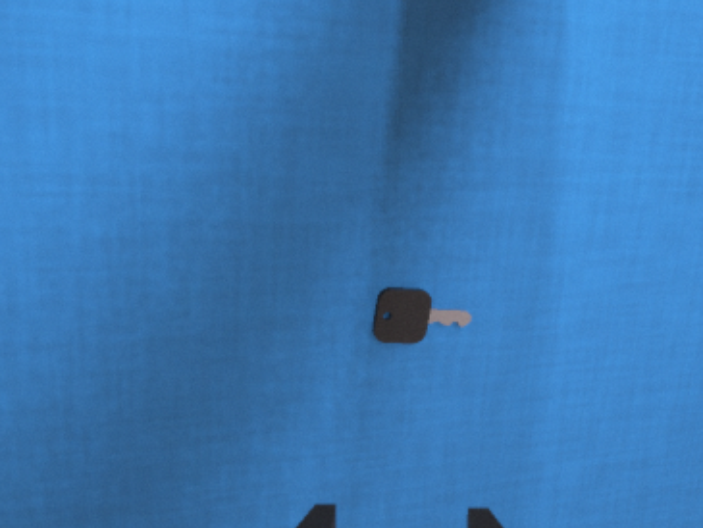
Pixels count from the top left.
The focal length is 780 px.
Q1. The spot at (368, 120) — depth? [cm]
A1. 32.8

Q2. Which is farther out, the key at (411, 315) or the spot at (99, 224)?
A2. key at (411, 315)

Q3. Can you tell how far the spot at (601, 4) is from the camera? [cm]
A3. 34.3

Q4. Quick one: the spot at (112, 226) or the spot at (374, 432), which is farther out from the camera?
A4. spot at (374, 432)

